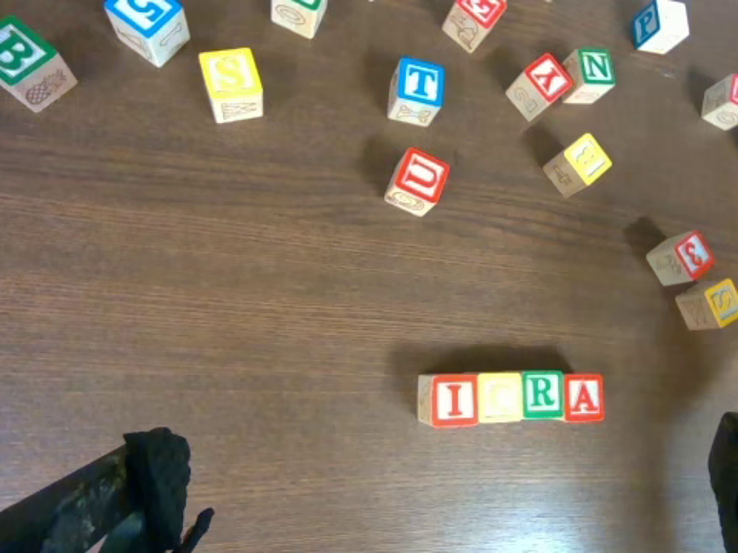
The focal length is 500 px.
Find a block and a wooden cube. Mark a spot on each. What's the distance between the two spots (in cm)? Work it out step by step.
Block: at (19, 59), depth ≈ 26.0 cm
Wooden cube: at (229, 71), depth ≈ 29.4 cm
Offset in the image plane ≈ 9.8 cm
Depth offset = 29.4 − 26.0 = 3.4 cm
Total distance = √(offset in the image plane² + depth offset²) = √(9.8² + 3.4²) = 10.4 cm
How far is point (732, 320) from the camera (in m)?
0.381
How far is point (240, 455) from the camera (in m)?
0.290
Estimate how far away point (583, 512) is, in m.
0.350
